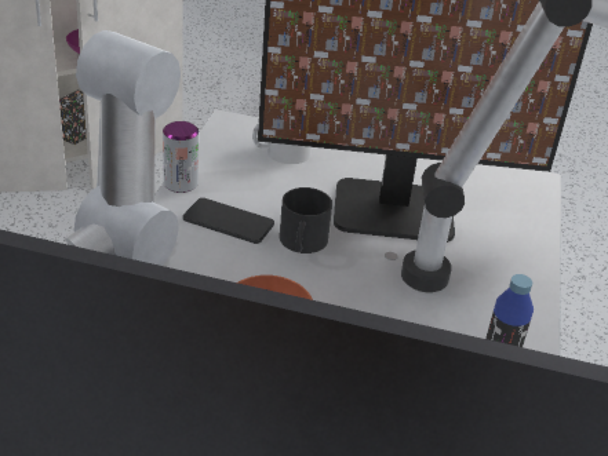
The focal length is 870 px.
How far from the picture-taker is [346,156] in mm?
1774

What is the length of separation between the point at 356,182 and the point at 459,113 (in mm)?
272

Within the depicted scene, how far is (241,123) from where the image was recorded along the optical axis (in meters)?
1.850

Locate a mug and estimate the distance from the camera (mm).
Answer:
(305,228), 1472 mm

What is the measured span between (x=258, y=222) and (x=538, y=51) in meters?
0.585

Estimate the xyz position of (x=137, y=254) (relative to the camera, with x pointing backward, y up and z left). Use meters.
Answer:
(-1.070, -0.032, 0.206)

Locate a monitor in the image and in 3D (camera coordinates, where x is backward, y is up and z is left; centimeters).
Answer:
(403, 80), at (-146.5, 24.9, -16.7)

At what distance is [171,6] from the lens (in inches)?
104.81

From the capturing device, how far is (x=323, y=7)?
4.589 feet

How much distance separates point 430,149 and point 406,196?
11.5 centimetres

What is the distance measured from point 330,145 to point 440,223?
279 mm

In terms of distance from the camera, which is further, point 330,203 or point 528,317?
point 330,203

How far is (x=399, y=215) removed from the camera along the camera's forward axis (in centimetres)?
160.2

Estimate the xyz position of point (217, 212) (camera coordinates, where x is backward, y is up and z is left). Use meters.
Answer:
(-1.567, 0.028, 0.157)

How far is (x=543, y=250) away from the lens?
1.568m

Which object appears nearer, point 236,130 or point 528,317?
point 528,317

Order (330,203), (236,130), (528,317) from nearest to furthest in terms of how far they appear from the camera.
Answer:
(528,317) < (330,203) < (236,130)

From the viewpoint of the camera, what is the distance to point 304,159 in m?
1.738

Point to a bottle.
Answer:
(512,313)

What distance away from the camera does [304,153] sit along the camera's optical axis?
173.0cm

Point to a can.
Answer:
[181,156]
